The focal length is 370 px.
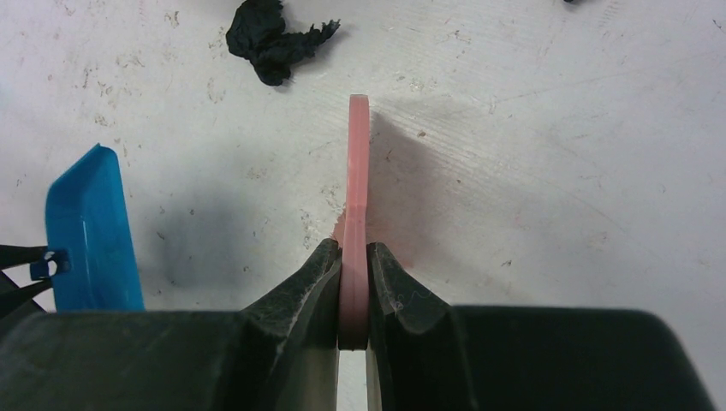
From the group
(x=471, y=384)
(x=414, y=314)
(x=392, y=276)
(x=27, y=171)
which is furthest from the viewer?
(x=27, y=171)

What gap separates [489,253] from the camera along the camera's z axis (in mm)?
251

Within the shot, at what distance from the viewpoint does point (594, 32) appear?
0.757 feet

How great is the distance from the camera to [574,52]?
234 millimetres

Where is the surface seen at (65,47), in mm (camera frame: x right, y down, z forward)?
(-329, -176, 410)

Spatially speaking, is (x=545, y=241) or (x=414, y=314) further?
(x=545, y=241)

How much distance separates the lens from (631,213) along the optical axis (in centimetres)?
22.2

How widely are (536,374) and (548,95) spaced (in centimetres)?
25.1

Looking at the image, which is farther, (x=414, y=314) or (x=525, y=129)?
(x=525, y=129)

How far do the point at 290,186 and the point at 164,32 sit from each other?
0.209 meters

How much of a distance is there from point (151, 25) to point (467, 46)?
30.8 centimetres

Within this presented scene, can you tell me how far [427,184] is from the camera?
0.266 meters

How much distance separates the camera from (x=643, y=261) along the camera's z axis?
220 mm

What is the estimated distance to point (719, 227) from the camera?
0.207 metres

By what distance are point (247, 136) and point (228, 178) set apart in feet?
0.135

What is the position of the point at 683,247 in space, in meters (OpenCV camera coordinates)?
(0.188, 0.024, 0.213)

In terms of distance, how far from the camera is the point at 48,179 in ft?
1.367

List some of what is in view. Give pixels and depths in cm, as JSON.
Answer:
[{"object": "dark scrap", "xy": [270, 38], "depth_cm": 28.9}]
